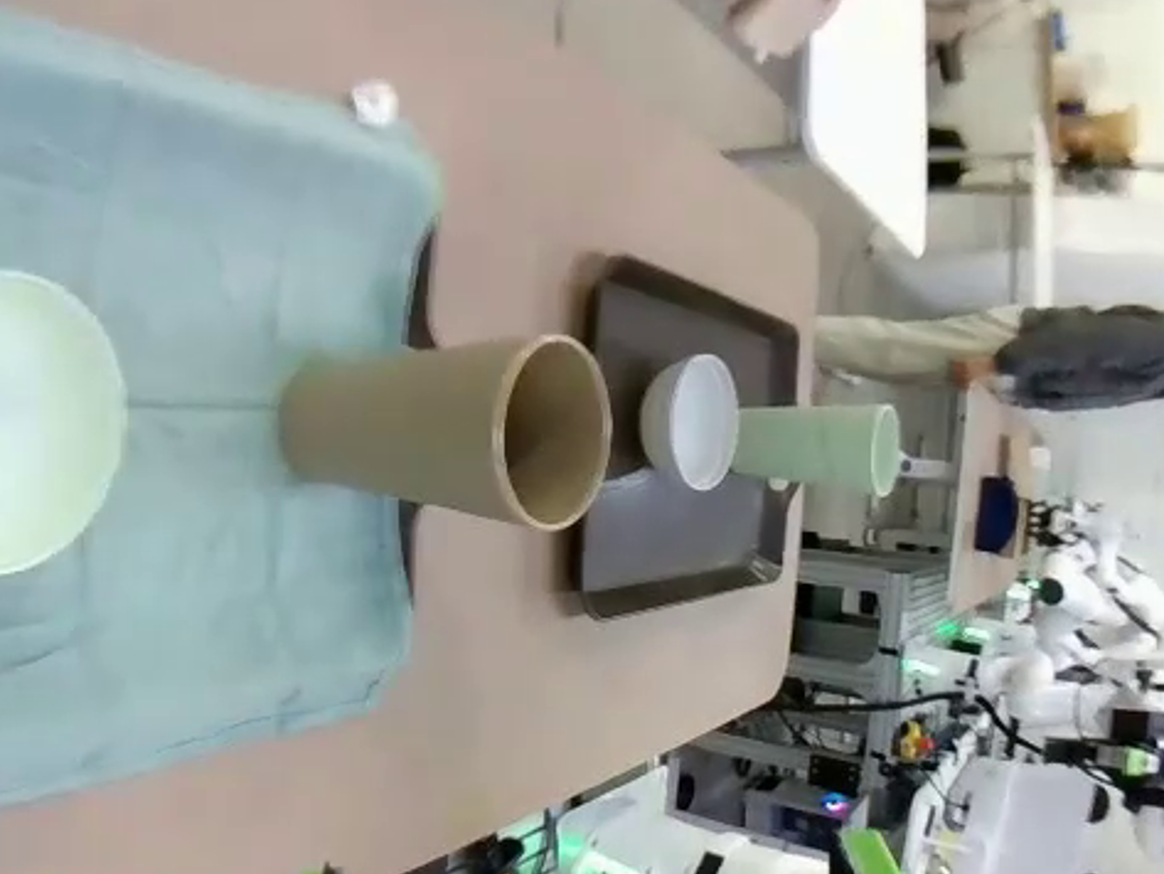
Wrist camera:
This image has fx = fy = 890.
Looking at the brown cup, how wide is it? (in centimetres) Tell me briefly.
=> Approximately 7.2 centimeters.
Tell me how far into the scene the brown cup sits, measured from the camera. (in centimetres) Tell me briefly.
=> Depth: 36.8 centimeters.
